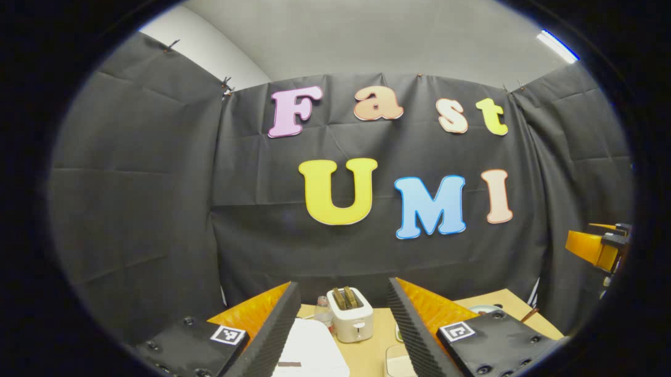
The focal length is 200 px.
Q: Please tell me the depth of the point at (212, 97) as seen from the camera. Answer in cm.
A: approximately 100.2 centimetres
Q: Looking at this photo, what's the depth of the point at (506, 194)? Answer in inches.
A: approximately 31.1 inches
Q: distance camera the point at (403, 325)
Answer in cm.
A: approximately 9.1 centimetres
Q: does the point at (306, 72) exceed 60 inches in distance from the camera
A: yes
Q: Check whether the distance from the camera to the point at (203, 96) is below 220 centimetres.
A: yes
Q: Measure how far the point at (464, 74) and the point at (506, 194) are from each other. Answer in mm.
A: approximately 2692 millimetres
